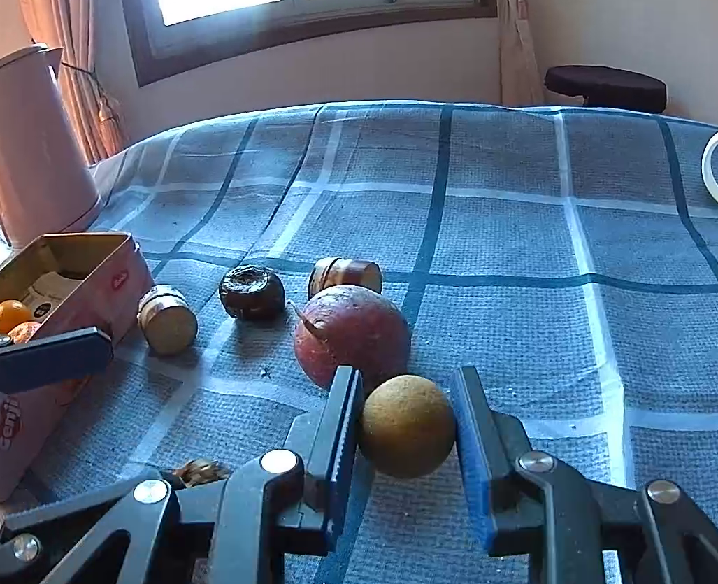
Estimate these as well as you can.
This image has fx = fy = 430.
hey which is further back, the surface at [350, 517] or the surface at [665, 237]
Answer: The surface at [665, 237] is the more distant one.
what is distance of the surface at [268, 180] to the camera
Answer in inches.
Answer: Approximately 14.9 in.
Along the viewing direction, how far away is the surface at [692, 385], in inches?
Answer: Depth: 6.2 in.
From where this photo was taken, how far away is the surface at [226, 224], in inches?
Answer: 14.1 in from the camera.
